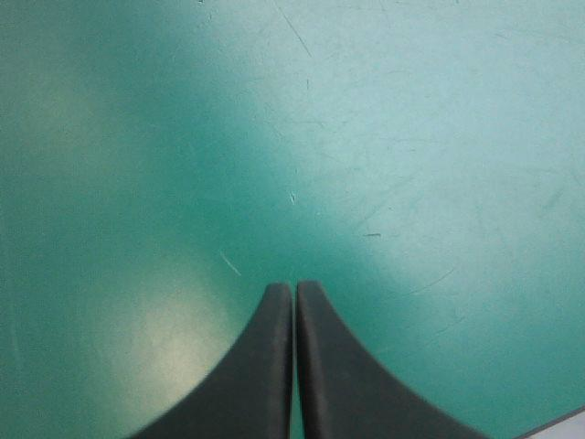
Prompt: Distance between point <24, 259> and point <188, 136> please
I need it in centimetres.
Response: About 12.8 cm

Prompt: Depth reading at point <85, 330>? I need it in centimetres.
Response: About 27.5 cm

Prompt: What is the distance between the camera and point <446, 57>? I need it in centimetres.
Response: About 26.4 cm

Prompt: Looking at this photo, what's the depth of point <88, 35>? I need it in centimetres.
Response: About 29.4 cm

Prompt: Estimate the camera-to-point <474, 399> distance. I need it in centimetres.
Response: About 24.3 cm

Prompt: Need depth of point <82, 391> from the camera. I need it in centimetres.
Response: About 27.1 cm

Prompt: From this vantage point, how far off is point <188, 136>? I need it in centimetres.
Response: About 27.9 cm

